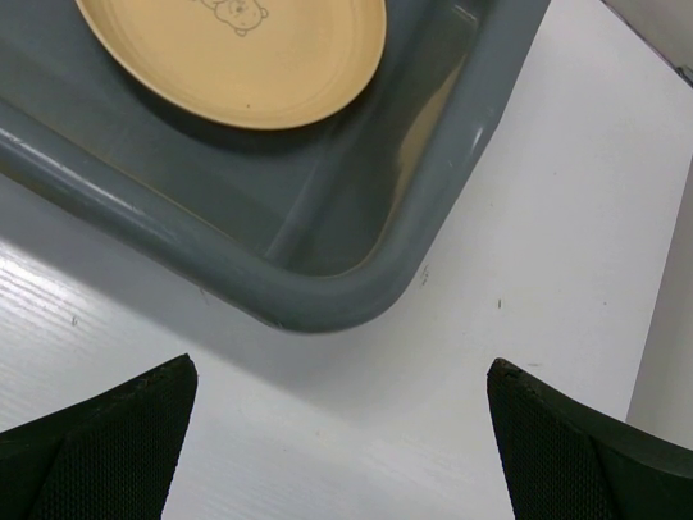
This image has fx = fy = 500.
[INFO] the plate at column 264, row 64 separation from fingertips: 0.264 metres.
